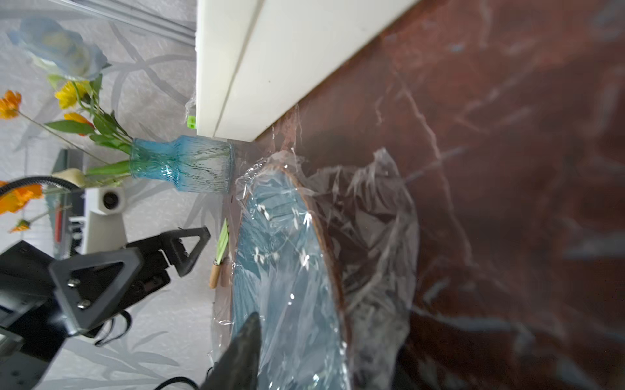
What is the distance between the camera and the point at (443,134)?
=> 7.5 centimetres
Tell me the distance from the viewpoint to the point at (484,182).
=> 6.4 centimetres
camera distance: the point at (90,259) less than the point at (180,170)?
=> yes
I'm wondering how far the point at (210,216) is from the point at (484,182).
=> 71.1 centimetres
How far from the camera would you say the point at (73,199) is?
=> 25.7 centimetres
